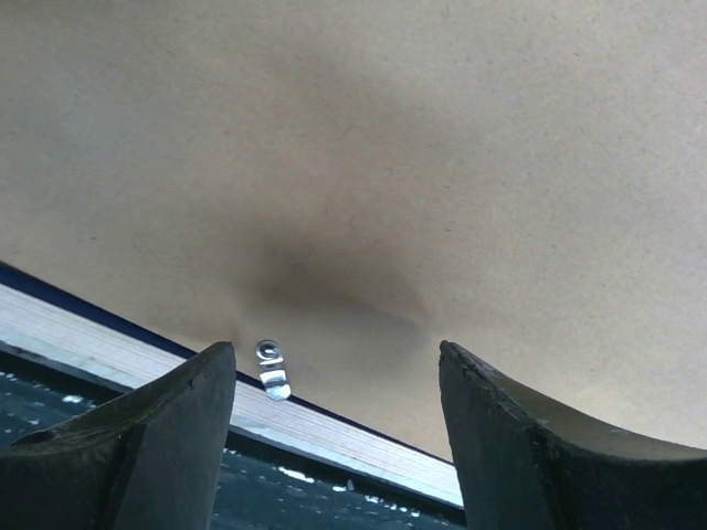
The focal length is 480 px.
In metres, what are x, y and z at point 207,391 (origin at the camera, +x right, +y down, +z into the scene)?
(-0.035, 0.030, 0.113)

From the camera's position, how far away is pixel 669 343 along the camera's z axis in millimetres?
180

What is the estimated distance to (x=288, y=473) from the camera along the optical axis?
0.715ft

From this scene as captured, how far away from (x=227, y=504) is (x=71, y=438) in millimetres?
177

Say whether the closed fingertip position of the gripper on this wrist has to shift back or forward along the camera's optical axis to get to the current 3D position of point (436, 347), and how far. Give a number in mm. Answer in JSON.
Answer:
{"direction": "forward", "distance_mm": 24}

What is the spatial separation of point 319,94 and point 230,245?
53 mm

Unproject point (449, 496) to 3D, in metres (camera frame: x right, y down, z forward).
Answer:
(0.045, 0.110, 0.226)

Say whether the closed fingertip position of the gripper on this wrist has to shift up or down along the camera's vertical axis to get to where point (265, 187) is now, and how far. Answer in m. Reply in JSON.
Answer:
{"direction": "up", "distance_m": 0.051}

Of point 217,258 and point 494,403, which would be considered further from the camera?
point 217,258

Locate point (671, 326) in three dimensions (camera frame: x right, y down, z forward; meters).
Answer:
(0.117, 0.023, 0.177)

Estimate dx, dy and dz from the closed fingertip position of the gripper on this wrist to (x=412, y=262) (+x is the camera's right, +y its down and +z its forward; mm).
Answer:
(24, -29, 8)

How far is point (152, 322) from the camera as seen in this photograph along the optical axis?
160 millimetres

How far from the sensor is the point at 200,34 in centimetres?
12.1

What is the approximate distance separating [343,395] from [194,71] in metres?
0.121

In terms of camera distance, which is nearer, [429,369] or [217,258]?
[217,258]

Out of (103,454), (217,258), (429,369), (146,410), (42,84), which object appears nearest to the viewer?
(103,454)

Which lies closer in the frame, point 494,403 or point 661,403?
point 494,403

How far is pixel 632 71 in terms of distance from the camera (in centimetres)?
13.3

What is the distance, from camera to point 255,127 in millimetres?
134

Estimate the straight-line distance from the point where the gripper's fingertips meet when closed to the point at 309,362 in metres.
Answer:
0.027

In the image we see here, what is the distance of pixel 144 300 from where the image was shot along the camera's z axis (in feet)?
0.511

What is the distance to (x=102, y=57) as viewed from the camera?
12.0 centimetres

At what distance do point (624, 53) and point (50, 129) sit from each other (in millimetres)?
156

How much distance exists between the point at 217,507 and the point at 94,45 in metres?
0.201

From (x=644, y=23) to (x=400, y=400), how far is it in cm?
14.2

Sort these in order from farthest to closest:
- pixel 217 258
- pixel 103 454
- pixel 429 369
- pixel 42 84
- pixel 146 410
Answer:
1. pixel 429 369
2. pixel 217 258
3. pixel 42 84
4. pixel 146 410
5. pixel 103 454

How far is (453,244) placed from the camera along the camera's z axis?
0.154 metres
